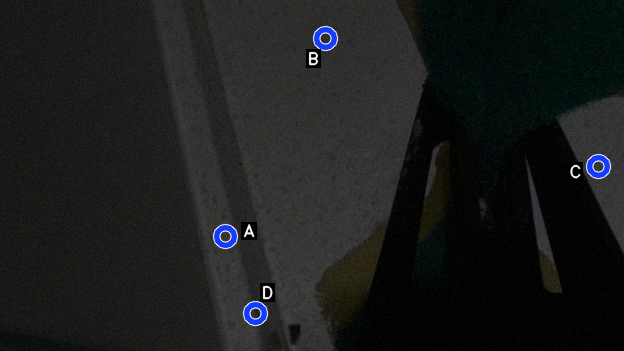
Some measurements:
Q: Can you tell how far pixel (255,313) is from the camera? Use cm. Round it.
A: 28
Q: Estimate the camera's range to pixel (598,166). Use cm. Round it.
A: 30
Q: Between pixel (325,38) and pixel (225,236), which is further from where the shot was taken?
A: pixel (325,38)
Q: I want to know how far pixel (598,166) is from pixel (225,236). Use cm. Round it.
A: 18
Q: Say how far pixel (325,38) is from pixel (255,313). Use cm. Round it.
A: 17
